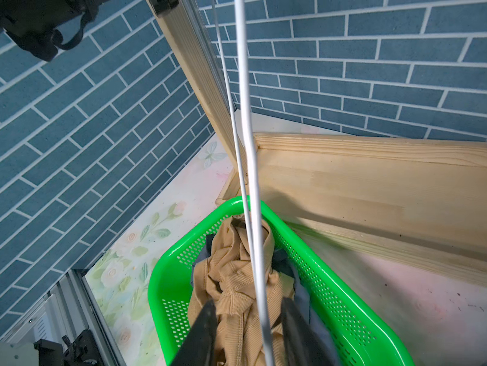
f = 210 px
please estimate depth for the bright green basket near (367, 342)
A: 8.9 centimetres B: 28.1 centimetres C: 15.8 centimetres
B
Exercise: find the lateral displacement from the fingertips to the bright green basket.
A: 16.8 centimetres left B: 16.8 centimetres right
B
wrist cam: the bright green basket above or below the jaws' center line, how far
A: 21.2 centimetres down B: 21.2 centimetres up
A
